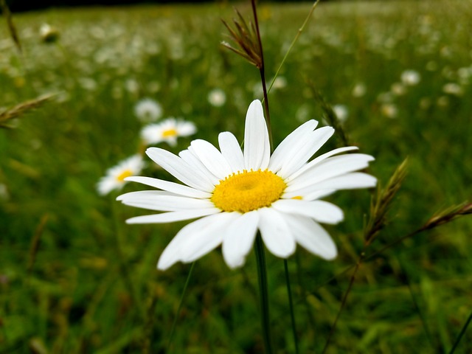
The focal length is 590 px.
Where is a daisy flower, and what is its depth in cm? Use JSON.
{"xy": [250, 193], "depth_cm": 11.6}
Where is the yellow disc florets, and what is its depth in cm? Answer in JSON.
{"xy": [248, 191], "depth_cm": 11.8}
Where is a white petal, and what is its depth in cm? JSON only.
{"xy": [166, 202], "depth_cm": 11.5}
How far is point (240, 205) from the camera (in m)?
0.116
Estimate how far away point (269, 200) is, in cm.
11.6
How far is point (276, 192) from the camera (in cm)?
11.7
